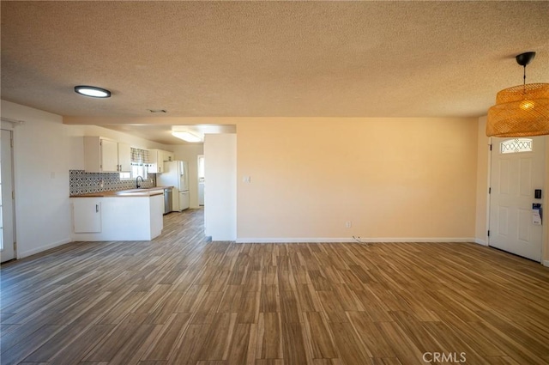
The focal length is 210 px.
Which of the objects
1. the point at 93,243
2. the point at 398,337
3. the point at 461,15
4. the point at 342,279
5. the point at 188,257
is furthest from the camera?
the point at 93,243

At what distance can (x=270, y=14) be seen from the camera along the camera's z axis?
4.99ft

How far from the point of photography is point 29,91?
293cm

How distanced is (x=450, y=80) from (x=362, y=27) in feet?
5.60

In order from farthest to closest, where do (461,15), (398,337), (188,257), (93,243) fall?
1. (93,243)
2. (188,257)
3. (398,337)
4. (461,15)

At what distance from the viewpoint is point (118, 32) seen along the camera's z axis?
1.70m

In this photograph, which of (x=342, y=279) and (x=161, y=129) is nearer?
(x=342, y=279)

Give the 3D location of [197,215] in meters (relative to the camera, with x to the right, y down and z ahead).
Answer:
(-2.59, 1.13, 7.24)

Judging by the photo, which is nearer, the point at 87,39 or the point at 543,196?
the point at 87,39

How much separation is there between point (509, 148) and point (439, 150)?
39.1 inches

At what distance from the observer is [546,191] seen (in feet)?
10.8

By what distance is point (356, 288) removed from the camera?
2615 millimetres

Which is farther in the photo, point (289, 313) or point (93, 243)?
point (93, 243)

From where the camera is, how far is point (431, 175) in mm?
4406

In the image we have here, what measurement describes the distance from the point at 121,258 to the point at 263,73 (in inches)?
144

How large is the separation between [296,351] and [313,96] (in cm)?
299

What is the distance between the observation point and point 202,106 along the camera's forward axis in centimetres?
362

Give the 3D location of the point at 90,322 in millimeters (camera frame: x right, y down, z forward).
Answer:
(-1724, 1310, 2008)

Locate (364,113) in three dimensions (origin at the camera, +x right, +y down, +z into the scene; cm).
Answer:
(170, -130, 406)

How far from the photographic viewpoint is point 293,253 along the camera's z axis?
3783mm

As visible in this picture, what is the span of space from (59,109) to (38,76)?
1.66 meters

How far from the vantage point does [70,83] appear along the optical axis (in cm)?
267

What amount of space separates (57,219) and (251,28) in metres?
5.11
